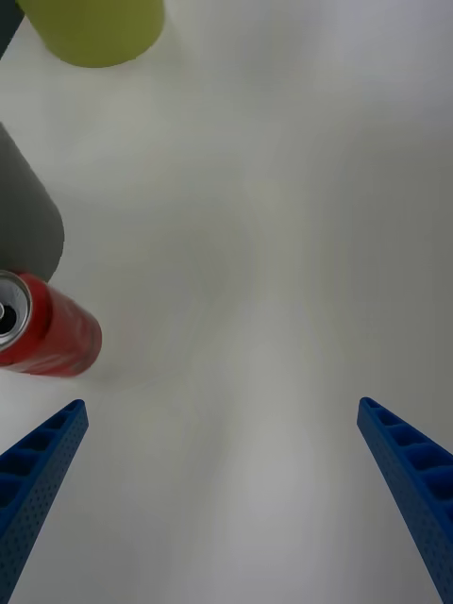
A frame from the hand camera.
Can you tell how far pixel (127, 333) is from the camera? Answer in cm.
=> Roughly 35 centimeters from the viewpoint.
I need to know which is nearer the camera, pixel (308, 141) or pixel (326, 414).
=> That would be pixel (326, 414).
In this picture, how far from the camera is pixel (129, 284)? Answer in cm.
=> It's about 36 centimeters away.
